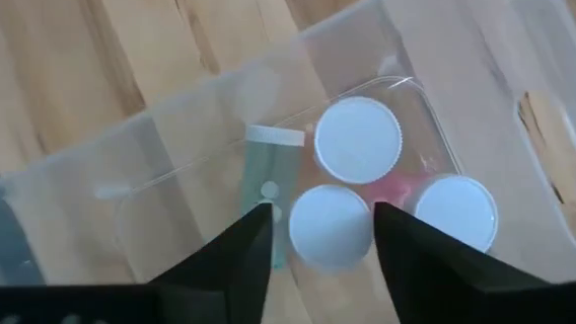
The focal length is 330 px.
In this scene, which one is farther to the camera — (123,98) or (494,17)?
(123,98)

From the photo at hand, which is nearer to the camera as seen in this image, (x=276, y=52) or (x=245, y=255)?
(x=245, y=255)

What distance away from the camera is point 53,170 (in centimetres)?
18.2

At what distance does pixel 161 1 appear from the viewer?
0.558ft

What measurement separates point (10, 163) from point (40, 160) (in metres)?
0.018

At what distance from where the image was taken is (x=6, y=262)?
18.8 cm

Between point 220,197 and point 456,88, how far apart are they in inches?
5.05

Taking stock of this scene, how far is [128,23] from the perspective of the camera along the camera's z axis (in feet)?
0.567

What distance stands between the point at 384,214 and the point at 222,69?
0.114m

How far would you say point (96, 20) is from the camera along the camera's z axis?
17.5 centimetres

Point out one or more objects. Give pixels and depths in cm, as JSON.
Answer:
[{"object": "white-capped bottle", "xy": [328, 228], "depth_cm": 9.9}]

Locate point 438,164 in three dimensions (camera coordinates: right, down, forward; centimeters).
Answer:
(7.3, 0.1, 15.6)

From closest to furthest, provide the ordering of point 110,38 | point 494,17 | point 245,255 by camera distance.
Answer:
point 245,255
point 494,17
point 110,38

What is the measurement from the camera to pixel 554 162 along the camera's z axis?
149 millimetres

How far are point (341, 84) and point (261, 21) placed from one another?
0.168 feet

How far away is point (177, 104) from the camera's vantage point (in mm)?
171

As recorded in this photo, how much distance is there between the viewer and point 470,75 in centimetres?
15.2

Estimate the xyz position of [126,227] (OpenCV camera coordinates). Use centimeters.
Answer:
(-8.6, 3.5, 17.8)
